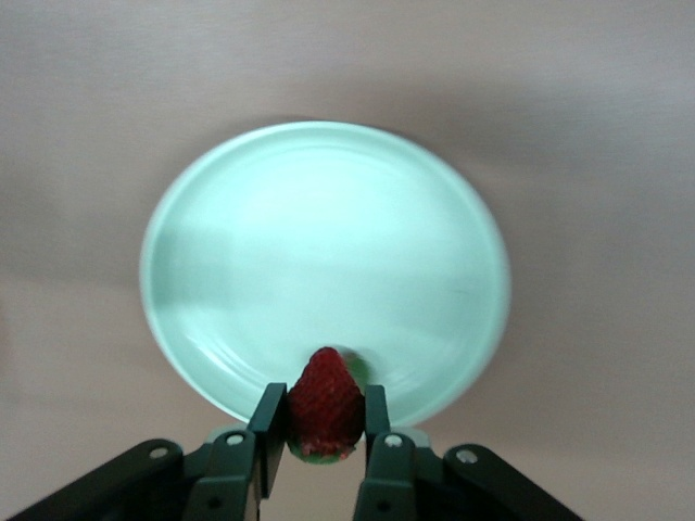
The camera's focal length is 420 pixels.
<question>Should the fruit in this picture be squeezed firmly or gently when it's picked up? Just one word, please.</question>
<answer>Gently</answer>
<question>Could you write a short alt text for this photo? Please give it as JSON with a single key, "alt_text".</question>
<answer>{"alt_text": "A black gripper holds a red strawberry near the edge of a round, pale mint-green plate on a plain surface."}</answer>
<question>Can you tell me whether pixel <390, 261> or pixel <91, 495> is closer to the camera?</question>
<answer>pixel <91, 495></answer>
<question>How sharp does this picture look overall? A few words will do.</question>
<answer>Soft and slightly blurry</answer>
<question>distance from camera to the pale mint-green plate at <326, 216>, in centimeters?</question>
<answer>23.5 centimeters</answer>
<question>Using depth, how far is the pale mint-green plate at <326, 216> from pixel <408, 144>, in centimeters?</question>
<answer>6.3 centimeters</answer>
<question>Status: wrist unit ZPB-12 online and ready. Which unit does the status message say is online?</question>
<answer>The status message says that wrist unit ZPB-12 is online.</answer>
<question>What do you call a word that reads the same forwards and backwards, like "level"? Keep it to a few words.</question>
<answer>It's a palindrome</answer>
